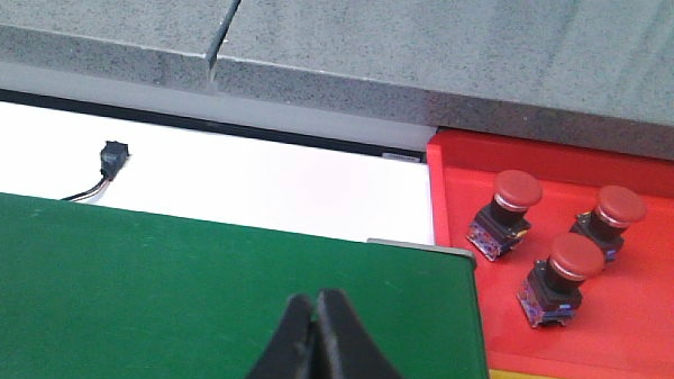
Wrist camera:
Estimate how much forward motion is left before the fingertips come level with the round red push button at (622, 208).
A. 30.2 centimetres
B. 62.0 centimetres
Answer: A
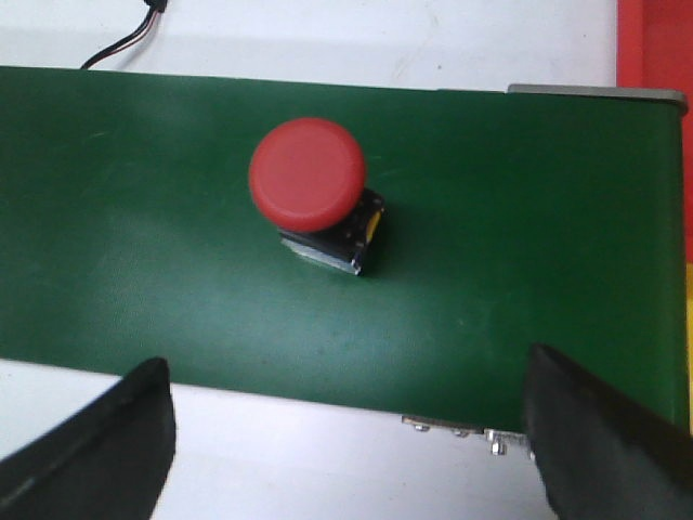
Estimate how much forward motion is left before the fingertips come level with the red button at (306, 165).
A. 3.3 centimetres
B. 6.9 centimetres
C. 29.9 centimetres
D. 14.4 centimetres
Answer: B
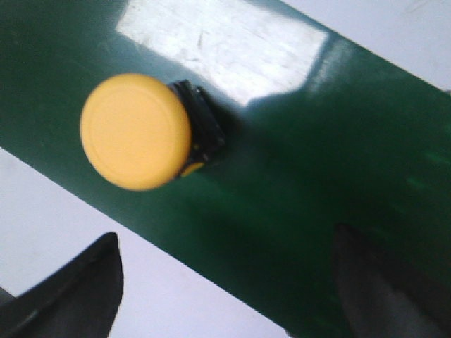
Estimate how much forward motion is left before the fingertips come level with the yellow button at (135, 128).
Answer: 1.2 centimetres
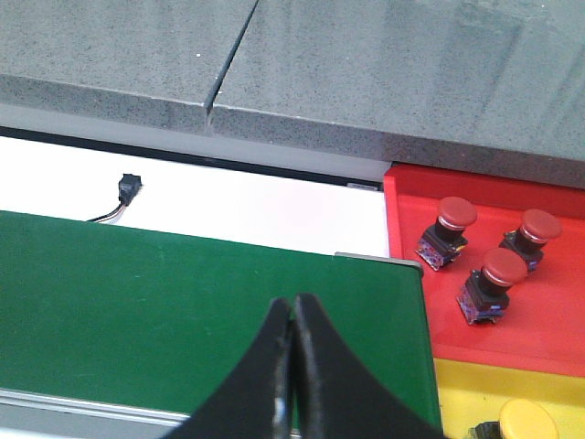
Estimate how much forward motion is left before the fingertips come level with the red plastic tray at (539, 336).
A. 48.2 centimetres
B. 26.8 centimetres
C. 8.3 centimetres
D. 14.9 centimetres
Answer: B
